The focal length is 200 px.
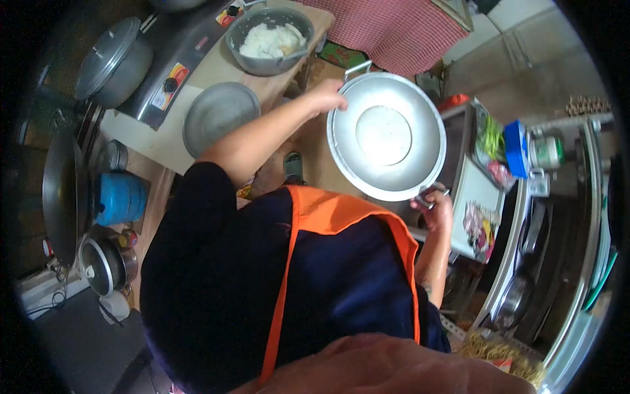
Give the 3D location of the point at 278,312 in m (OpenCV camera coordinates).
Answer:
(-0.030, 0.088, 0.143)

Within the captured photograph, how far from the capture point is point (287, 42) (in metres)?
0.542

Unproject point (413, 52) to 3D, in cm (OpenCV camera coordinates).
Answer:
(61.4, -94.5, 90.3)

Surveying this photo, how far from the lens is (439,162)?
0.387 meters

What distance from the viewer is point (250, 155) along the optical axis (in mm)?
302

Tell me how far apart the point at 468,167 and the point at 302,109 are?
0.611 m

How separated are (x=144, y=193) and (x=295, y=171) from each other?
833mm

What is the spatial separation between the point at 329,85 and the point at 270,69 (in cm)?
34.8

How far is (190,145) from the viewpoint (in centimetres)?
55.2

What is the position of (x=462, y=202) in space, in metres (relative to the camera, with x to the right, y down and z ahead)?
(0.500, 0.002, 0.560)

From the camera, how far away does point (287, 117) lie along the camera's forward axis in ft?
1.025

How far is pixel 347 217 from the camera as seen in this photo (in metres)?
0.285

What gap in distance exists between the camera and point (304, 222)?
0.251m

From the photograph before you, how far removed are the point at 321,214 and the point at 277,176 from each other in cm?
97.4

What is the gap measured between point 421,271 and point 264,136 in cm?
40.4

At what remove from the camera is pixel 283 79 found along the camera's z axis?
23.32 inches

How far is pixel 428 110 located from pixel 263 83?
0.511 m

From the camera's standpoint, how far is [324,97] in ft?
1.042
